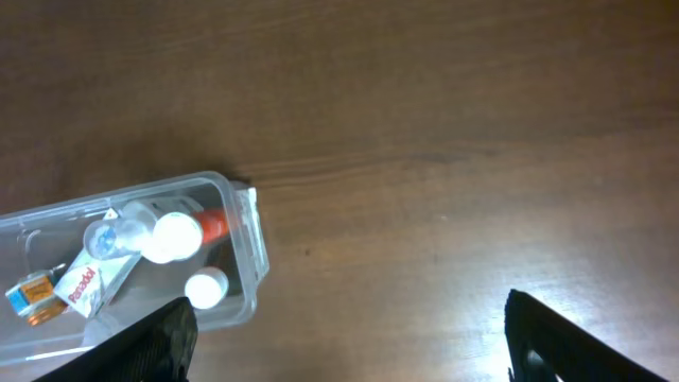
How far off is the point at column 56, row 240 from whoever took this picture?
Approximately 40.3 cm.
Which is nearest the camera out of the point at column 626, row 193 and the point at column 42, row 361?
The point at column 626, row 193.
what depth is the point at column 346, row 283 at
Approximately 38.4 cm.
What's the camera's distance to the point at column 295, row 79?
Approximately 37.7 cm.
